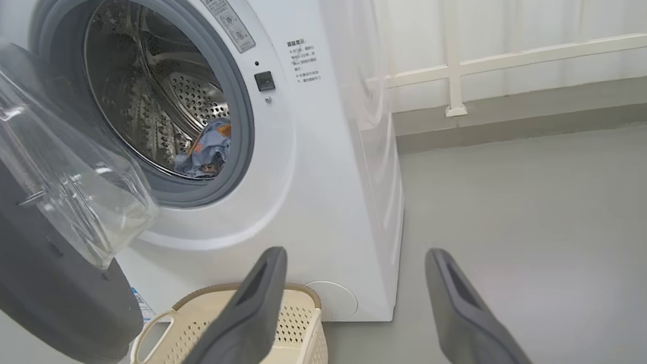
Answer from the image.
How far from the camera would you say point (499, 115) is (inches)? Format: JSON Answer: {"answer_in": 48.4}
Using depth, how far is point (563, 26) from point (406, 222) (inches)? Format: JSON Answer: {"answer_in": 34.5}
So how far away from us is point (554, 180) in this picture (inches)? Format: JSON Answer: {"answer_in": 36.4}
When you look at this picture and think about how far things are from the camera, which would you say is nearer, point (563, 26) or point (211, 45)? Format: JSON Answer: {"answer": "point (211, 45)"}
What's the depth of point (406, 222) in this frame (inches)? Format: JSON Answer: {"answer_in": 36.5}
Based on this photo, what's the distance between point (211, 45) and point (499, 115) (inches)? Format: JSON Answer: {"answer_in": 42.3}
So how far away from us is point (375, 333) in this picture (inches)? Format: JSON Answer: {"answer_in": 24.9}
